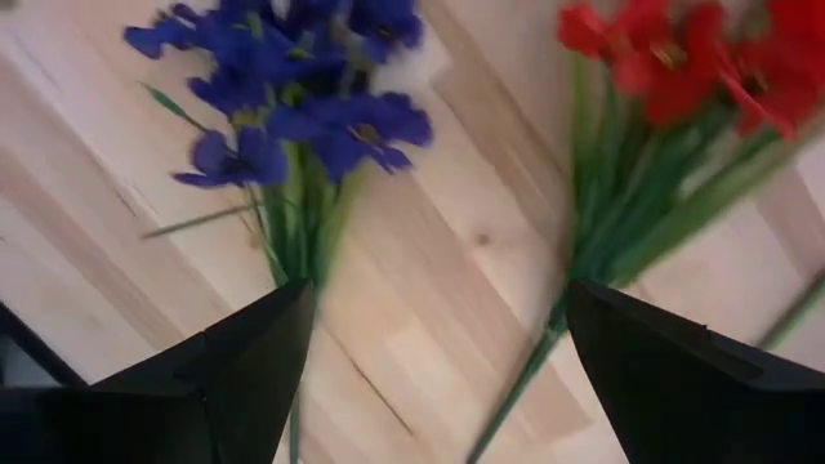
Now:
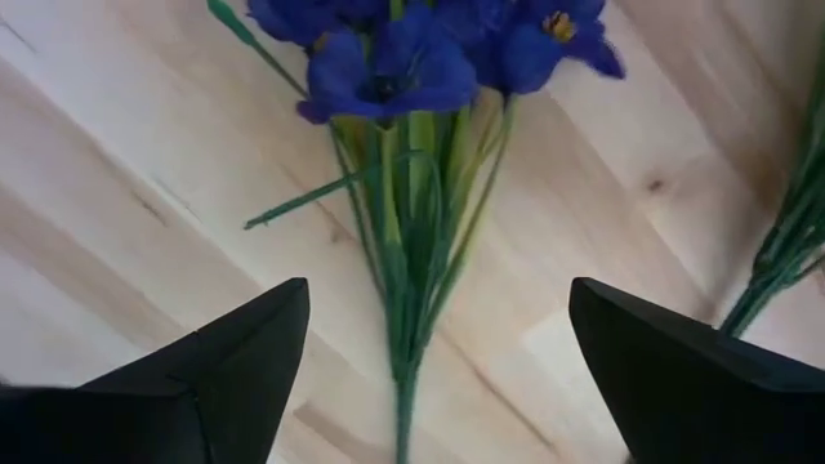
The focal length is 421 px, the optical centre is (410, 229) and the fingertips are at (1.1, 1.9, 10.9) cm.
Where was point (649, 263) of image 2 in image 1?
[481, 300]
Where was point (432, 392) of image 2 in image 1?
[322, 371]
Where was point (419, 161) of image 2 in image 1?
[291, 206]
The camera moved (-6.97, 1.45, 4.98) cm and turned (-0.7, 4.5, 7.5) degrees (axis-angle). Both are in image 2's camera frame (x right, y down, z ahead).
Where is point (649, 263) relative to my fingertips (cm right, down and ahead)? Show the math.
In image 1: (481, 300)
Lens distortion: small
Without the rotation = (481, 300) rotated by (0.7, -4.5, -7.5) degrees = (456, 286)
Parallax in x = 456 - 649 = -193 px
Pixels from centre = 456 - 410 = 46 px
Depth = (focal length * move right - pixels from centre * move ahead) / parallax = (421 * (-6.97) - 46 * 4.98) / (-193) = (-2934.37 - 229.08) / (-193) = -3163.45 / (-193) = 16.4 cm
Right of the camera = (x - centre x) * depth / focal length = (649 - 410) * 16.4 / 421 = 9.3 cm
Down from the camera = (y - centre y) * depth / focal length = (263 - 229) * 16.4 / 421 = 1.3 cm
From the fingertips = (right, down, depth) - fingertips = (9.3, 1.3, 16.4) - (1.1, 1.9, 10.9) = (8.2, -0.6, 5.5) cm
Would closing now pinch that exact spot? no
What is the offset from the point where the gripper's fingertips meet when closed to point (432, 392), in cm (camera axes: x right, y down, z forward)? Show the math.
In image 1: (322, 371)
Lens distortion: small
Without the rotation = (322, 371) rotated by (0.7, -4.5, -7.5) degrees = (307, 380)
Parallax in x = 307 - 432 = -125 px
Pixels from centre = 307 - 410 = -103 px
Depth = (focal length * move right - pixels from centre * move ahead) / parallax = (421 * (-6.97) - (-103) * 4.98) / (-125) = (-2934.37 - (-512.94)) / (-125) = -2421.43 / (-125) = 19.4 cm
Right of the camera = (x - centre x) * depth / focal length = (432 - 410) * 19.4 / 421 = 1.0 cm
Down from the camera = (y - centre y) * depth / focal length = (392 - 229) * 19.4 / 421 = 7.5 cm
From the fingertips = (right, down, depth) - fingertips = (1.0, 7.5, 19.4) - (1.1, 1.9, 10.9) = (-0.1, 5.6, 8.5) cm
Would closing now pinch that exact spot? no
